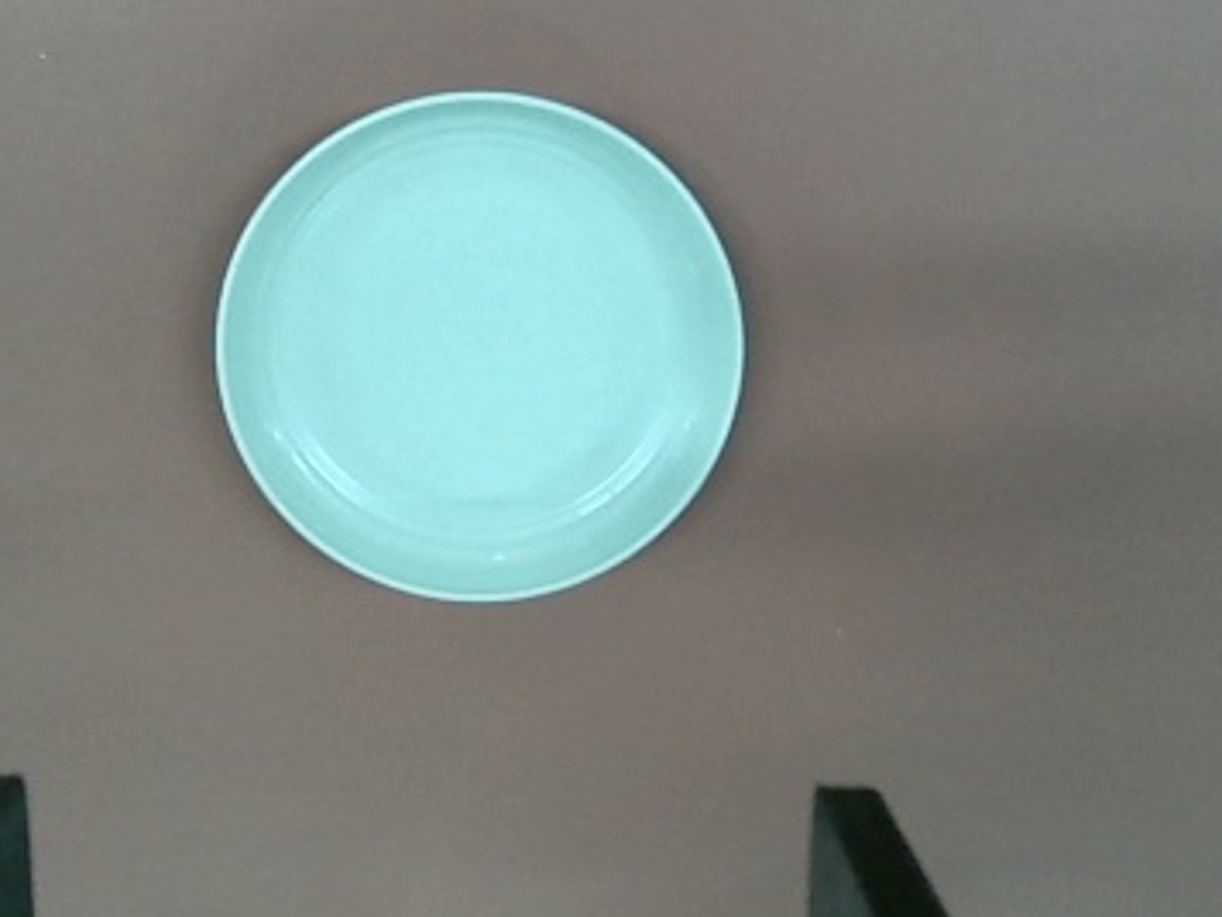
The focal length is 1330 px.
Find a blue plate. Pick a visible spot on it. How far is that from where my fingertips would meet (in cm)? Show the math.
Where the fingertips would meet: pixel (432, 815), depth ≈ 16.4 cm
Blue plate: pixel (478, 345), depth ≈ 52.3 cm
Ahead = object depth − fingertip depth = 52.3 − 16.4 = 35.9 cm
Right of the fingertips ≈ -0.5 cm
Down from the fingertips ≈ -5.4 cm
Distance = √(ahead² + right² + down²) = √(35.9² + (-0.5)² + (-5.4)²) = 36.3 cm
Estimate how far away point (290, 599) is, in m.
0.55
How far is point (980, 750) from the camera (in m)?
0.57
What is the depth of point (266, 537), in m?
0.54
